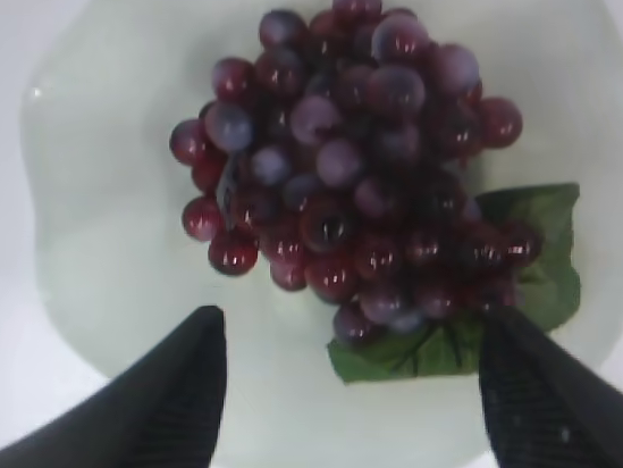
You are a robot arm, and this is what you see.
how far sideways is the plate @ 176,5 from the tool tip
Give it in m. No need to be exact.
0.06 metres to the left.
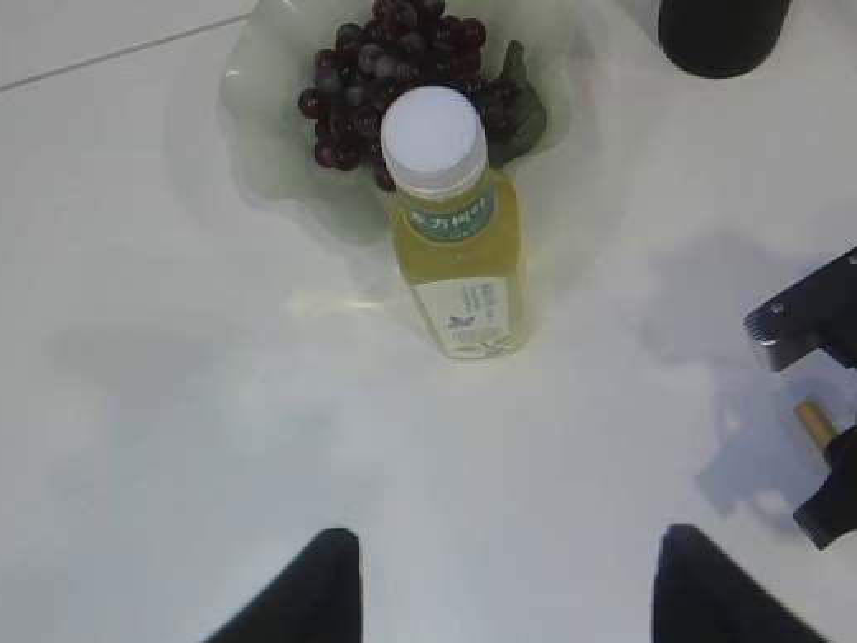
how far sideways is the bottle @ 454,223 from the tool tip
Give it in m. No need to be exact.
0.02 metres to the left.
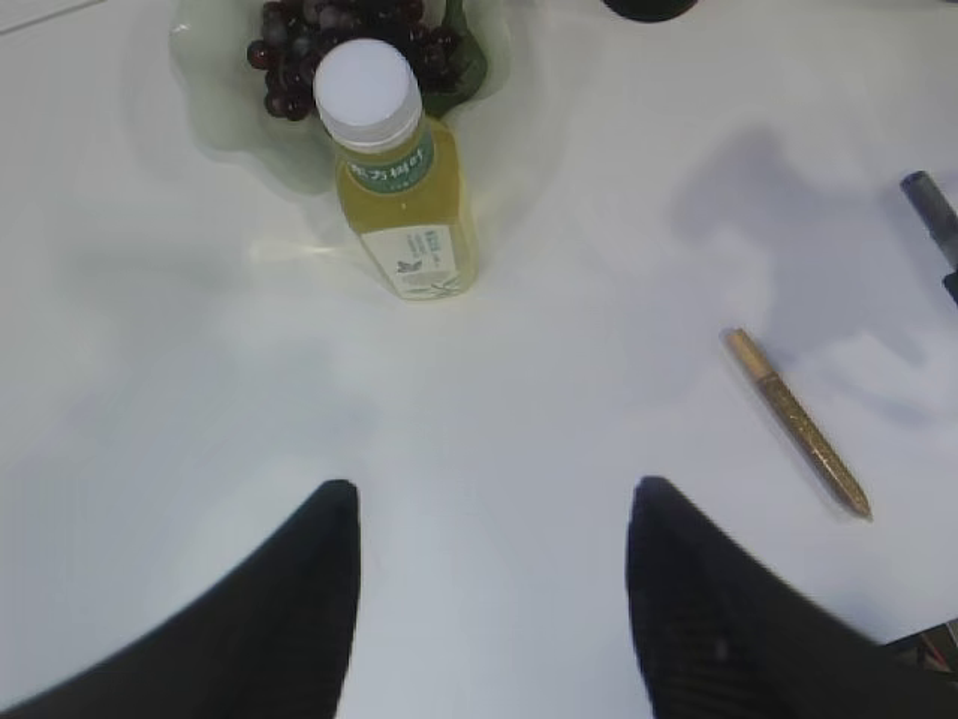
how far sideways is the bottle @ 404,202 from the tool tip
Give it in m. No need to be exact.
0.04 metres to the left.
